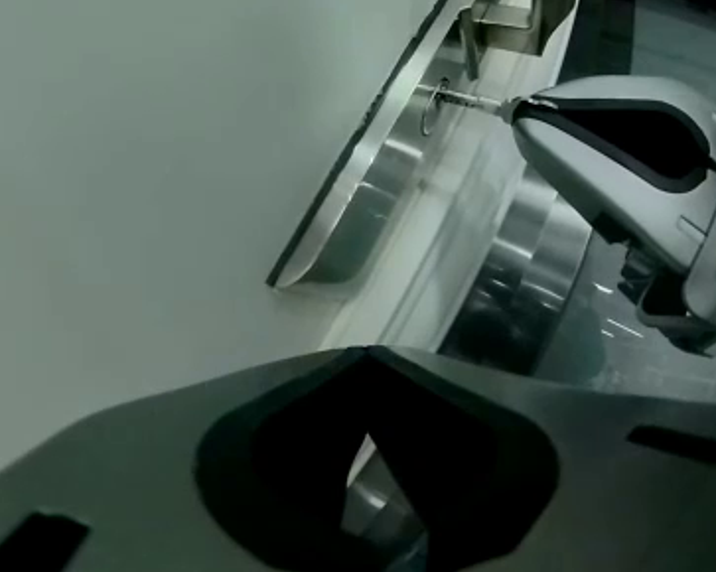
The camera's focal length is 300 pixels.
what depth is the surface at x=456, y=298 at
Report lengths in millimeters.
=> 271
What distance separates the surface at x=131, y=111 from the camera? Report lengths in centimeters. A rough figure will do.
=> 5
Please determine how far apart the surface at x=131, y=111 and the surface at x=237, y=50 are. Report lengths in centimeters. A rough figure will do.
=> 4
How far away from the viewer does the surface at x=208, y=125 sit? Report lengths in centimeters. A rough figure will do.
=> 7
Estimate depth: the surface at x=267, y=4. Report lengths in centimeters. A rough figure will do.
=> 6
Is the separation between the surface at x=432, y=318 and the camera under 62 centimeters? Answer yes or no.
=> Yes
